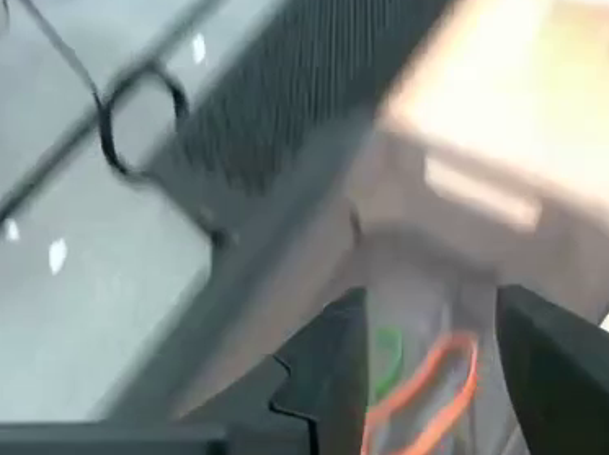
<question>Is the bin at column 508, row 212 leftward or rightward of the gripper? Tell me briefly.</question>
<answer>My answer: right.</answer>
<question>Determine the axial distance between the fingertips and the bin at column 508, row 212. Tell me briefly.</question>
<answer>The bin at column 508, row 212: 12.8cm.</answer>
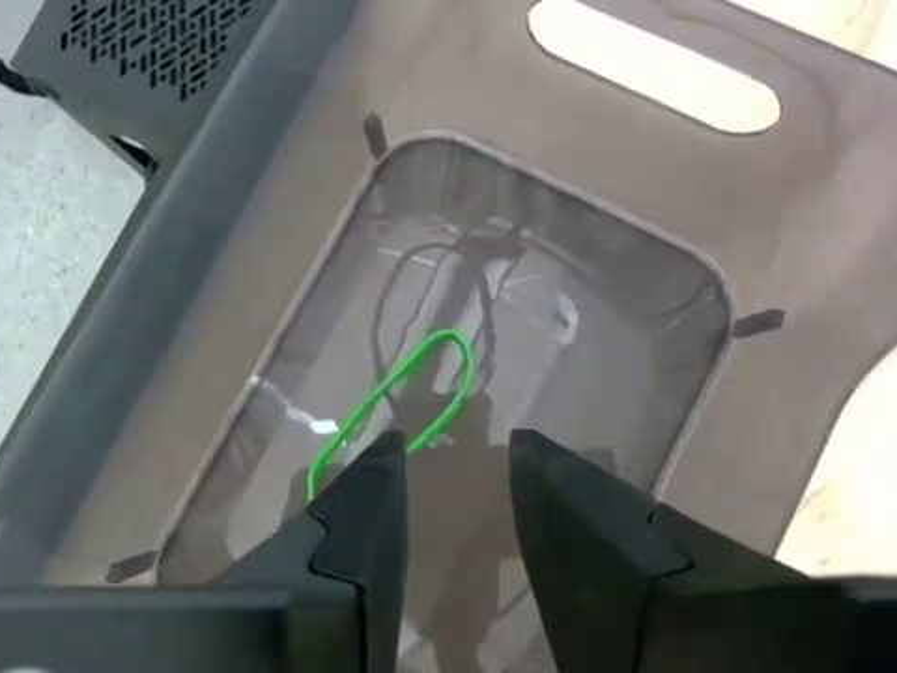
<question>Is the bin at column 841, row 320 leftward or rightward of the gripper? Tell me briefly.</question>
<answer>My answer: right.</answer>
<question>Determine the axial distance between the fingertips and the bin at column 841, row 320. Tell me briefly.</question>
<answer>The bin at column 841, row 320: 7.4cm.</answer>
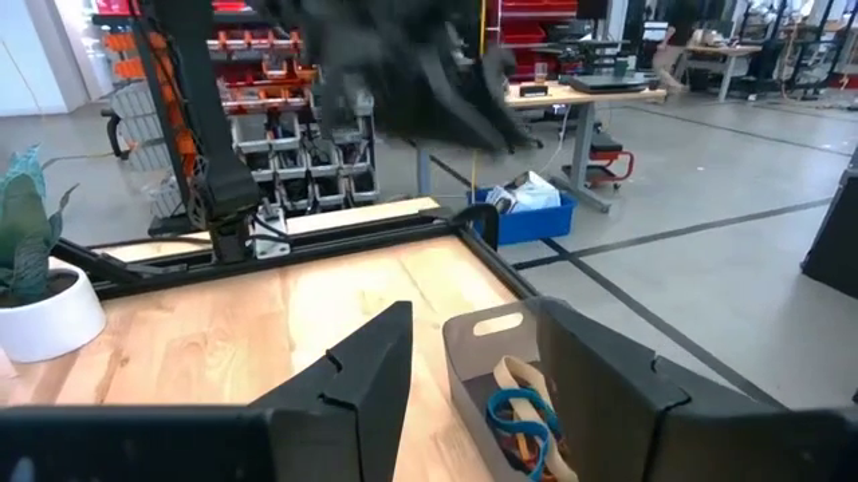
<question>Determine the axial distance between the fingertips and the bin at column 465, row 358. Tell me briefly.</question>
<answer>The bin at column 465, row 358: 27.9cm.</answer>
